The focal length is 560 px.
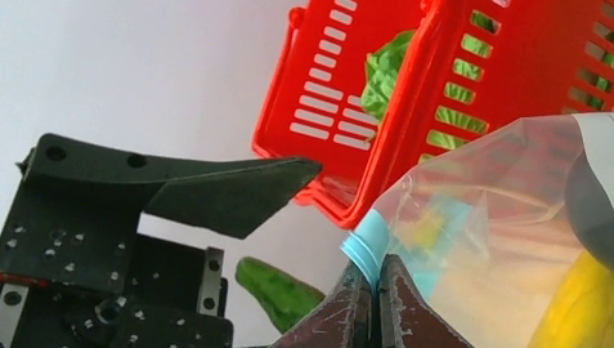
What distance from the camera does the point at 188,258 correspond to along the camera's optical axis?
287 millimetres

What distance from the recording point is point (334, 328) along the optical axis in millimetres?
93

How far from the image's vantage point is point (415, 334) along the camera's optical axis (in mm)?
89

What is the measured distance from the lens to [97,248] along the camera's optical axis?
25.2 centimetres

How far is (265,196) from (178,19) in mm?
558

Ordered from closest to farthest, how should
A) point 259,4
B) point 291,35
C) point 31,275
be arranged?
point 31,275 → point 291,35 → point 259,4

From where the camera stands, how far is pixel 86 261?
24.7 cm

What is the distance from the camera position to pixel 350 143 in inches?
24.47

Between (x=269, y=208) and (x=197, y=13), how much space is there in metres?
0.56

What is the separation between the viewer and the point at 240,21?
2.527 ft

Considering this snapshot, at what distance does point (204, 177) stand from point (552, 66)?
0.25 metres

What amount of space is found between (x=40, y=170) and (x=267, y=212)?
3.70 inches

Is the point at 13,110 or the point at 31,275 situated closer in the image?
the point at 31,275

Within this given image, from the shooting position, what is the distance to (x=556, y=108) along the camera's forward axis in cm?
36.7

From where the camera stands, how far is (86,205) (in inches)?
10.23

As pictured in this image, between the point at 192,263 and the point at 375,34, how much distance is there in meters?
0.40

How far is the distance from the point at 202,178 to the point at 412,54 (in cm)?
13.9

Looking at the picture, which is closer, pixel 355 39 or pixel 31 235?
pixel 31 235

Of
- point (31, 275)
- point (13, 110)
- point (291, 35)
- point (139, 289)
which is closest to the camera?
point (31, 275)

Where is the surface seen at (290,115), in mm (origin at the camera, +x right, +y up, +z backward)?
(-16, 62, -608)

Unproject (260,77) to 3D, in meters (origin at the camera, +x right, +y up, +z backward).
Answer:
(-0.060, 0.132, -0.789)

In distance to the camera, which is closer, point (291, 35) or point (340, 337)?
point (340, 337)

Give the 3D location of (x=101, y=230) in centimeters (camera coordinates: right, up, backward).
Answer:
(-8.8, -2.5, -25.7)
